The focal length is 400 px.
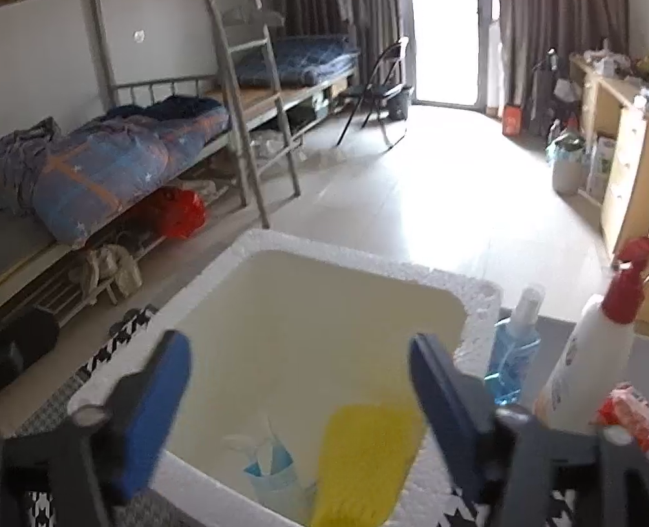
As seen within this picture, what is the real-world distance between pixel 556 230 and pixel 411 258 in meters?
0.855

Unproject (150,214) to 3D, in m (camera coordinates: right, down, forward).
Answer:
(-0.831, -0.227, 1.763)

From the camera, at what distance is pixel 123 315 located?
4.837 ft

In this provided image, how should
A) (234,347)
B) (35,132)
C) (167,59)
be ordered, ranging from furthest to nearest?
(167,59) → (35,132) → (234,347)

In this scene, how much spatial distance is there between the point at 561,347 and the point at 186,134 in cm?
162.2

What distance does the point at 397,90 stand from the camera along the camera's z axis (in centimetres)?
271.4

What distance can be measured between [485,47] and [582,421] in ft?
12.048

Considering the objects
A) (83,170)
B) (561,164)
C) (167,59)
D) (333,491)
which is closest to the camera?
(333,491)

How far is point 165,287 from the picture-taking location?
1623 millimetres

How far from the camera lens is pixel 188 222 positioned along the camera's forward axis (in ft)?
5.839

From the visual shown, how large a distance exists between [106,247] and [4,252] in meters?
0.502

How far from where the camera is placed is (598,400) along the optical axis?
211 millimetres

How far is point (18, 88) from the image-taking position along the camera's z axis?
152.3 centimetres

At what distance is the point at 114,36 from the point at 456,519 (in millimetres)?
2817

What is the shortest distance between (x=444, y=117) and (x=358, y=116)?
782mm

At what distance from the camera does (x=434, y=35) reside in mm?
3119

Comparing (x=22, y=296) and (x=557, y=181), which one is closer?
(x=22, y=296)

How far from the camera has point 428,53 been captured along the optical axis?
10.652 ft

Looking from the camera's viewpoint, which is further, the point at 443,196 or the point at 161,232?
the point at 443,196

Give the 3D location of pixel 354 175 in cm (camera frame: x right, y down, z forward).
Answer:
(19.0, -54.4, 241.5)

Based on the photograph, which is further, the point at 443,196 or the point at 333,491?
the point at 443,196

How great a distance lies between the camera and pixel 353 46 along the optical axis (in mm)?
3183

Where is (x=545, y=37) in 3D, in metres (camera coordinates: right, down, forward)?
(1.903, -1.843, 2.545)
